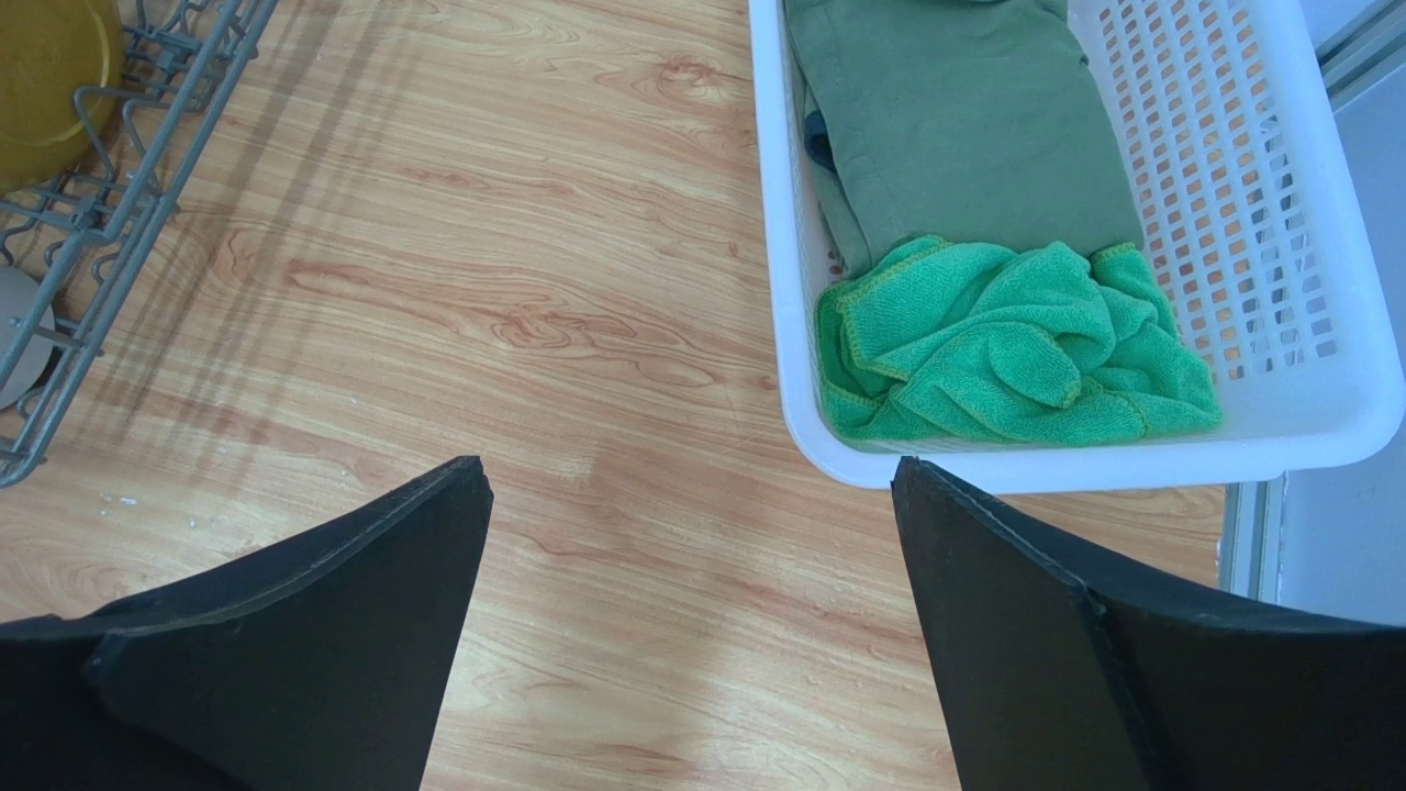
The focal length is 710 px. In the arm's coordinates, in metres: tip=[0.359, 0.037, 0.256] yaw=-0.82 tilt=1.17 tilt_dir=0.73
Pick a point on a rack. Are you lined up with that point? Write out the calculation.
Rack: pixel (85, 221)
Going straight down, the gripper lands at: (678, 551)
Gap right in the picture ≈ -0.343 m
Gap up in the picture ≈ 0.186 m
Picture right, in the arm's axes = (cos(yaw), sin(yaw)) = (cos(-0.82), sin(-0.82)) = (0.682, -0.731)
Picture up, in the arm's axes = (-sin(yaw), cos(yaw)) = (0.731, 0.682)
Move = gap right × picture right + gap up × picture up = -0.343 × (0.682, -0.731) + 0.186 × (0.731, 0.682) = (-0.098, 0.378) m
Goal = tip + move = (0.359, 0.037) + (-0.098, 0.378) = (0.261, 0.415) m
Length of the move = √((-0.098)² + 0.378²) = 0.390 m
Lined up (within 0.02 m)? 0.390 ≥ 0.02, so no
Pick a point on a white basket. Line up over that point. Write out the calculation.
White basket: pixel (1203, 64)
Going straight down, the gripper lands at: (678, 551)
Gap right in the picture ≈ 0.282 m
Gap up in the picture ≈ 0.250 m
Picture right, in the arm's axes = (cos(yaw), sin(yaw)) = (cos(-0.82), sin(-0.82)) = (0.682, -0.731)
Picture up, in the arm's axes = (-sin(yaw), cos(yaw)) = (0.731, 0.682)
Move = gap right × picture right + gap up × picture up = 0.282 × (0.682, -0.731) + 0.250 × (0.731, 0.682) = (0.375, -0.036) m
Goal = tip + move = (0.359, 0.037) + (0.375, -0.036) = (0.734, 0.001) m
Length of the move = √(0.375² + (-0.036)²) = 0.377 m
Lined up before the move (within 0.02 m)? 0.377 ≥ 0.02, so no
